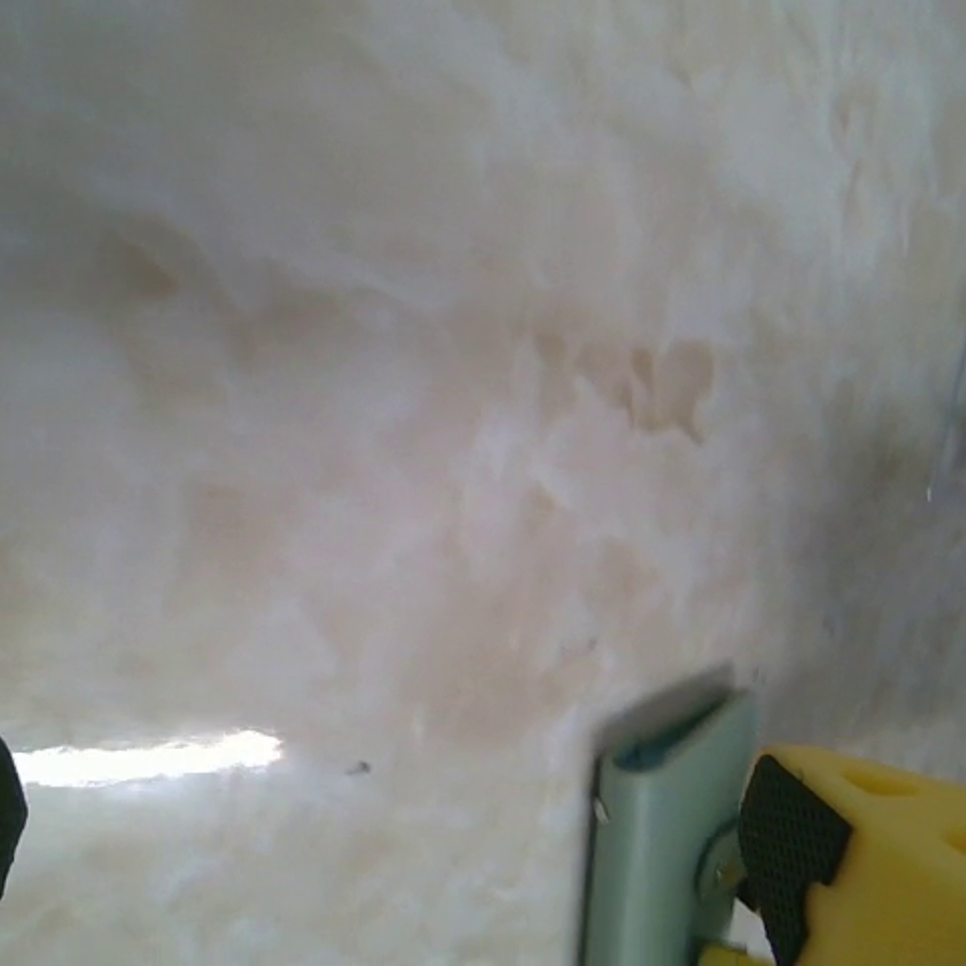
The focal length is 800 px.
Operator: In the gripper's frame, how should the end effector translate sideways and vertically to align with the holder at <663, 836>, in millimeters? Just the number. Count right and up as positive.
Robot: [+83, -118]
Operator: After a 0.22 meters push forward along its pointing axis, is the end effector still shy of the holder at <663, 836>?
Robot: no
